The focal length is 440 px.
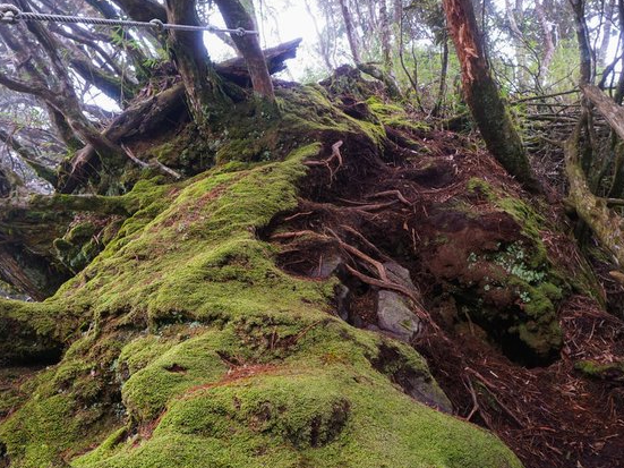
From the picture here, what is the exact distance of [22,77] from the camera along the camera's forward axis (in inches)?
229

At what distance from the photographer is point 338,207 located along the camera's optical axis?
409cm

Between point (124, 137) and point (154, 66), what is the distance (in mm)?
1201

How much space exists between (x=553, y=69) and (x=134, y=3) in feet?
29.6

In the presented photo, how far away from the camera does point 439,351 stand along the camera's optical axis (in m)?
3.07

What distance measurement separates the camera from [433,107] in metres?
7.26

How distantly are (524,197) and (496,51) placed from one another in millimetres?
6219

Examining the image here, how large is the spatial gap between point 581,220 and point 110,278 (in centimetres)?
476

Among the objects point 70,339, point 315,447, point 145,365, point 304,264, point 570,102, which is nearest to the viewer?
point 315,447

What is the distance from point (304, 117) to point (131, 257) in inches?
106

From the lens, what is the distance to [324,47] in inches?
669

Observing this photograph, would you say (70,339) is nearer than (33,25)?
Yes

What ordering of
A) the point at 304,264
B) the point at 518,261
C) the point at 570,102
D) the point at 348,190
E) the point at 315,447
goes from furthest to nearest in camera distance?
the point at 570,102 → the point at 348,190 → the point at 518,261 → the point at 304,264 → the point at 315,447

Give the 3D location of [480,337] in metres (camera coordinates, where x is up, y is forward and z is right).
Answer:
(-0.88, 3.84, 1.45)

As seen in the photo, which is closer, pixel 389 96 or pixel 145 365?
pixel 145 365

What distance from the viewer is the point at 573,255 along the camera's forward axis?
15.2ft

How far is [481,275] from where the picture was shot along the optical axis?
12.9ft

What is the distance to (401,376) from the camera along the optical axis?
2.43m

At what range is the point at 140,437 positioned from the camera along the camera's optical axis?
1.69m

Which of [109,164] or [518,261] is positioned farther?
[109,164]

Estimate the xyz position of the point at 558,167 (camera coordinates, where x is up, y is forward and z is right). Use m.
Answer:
(0.98, 6.50, 3.60)

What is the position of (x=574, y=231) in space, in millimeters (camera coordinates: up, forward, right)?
(29, 5067, 2977)

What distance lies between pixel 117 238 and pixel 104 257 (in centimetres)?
47
